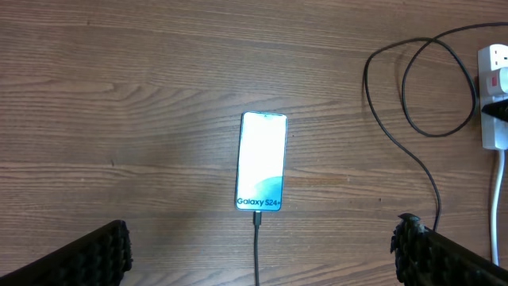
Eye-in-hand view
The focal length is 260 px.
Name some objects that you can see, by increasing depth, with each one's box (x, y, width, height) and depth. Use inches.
black cable: [253, 211, 9, 75], 16.3 in
smartphone: [236, 112, 51, 99], 16.5 in
white power strip: [478, 44, 30, 106], 19.8 in

